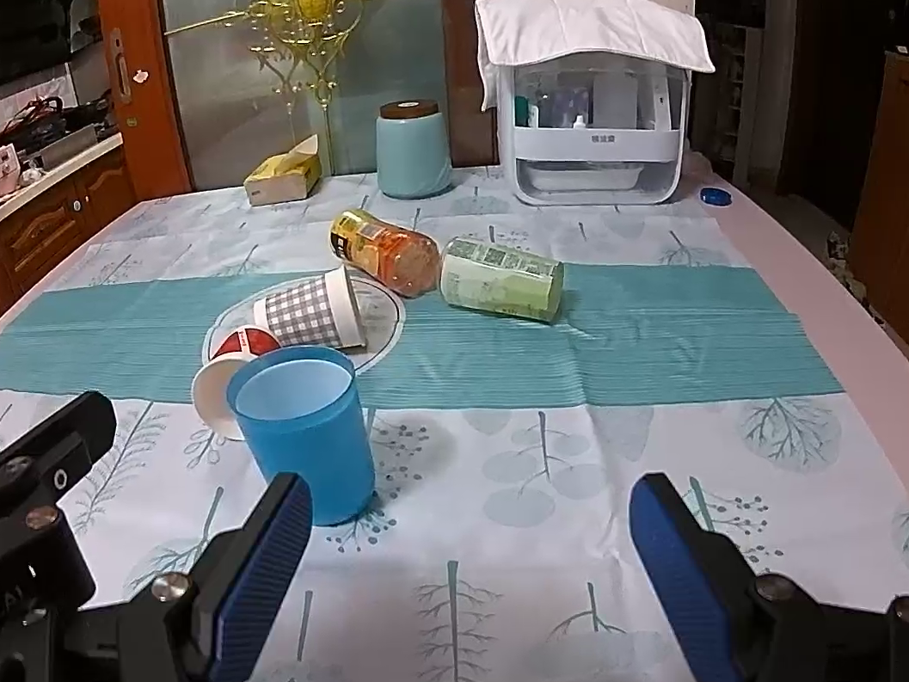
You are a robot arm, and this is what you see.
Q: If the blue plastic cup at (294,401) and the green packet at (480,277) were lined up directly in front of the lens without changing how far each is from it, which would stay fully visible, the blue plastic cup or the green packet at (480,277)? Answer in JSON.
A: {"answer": "the blue plastic cup"}
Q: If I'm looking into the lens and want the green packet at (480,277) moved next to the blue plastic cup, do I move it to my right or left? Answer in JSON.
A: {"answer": "right"}
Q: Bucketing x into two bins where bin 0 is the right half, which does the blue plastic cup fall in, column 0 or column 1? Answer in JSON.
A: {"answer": "column 1"}
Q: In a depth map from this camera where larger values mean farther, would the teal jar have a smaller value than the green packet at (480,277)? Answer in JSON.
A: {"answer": "no"}
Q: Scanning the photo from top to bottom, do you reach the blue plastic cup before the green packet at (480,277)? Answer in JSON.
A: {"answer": "no"}
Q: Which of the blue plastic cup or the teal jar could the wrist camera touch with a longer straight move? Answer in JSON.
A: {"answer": "the teal jar"}
